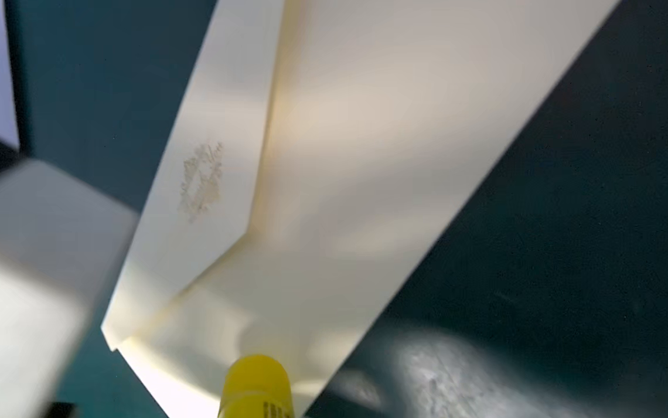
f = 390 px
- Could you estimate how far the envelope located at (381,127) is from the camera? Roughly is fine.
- It's about 13cm away.
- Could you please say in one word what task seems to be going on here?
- Gluing
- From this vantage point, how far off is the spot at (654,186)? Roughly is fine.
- Maybe 11cm.
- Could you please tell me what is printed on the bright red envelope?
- The envelope is actually cream or off-white rather than red, and it has a small ornate emblem on its flap.
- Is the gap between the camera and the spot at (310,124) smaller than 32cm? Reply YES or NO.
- YES.
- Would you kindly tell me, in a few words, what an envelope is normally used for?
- Holding letters or cards
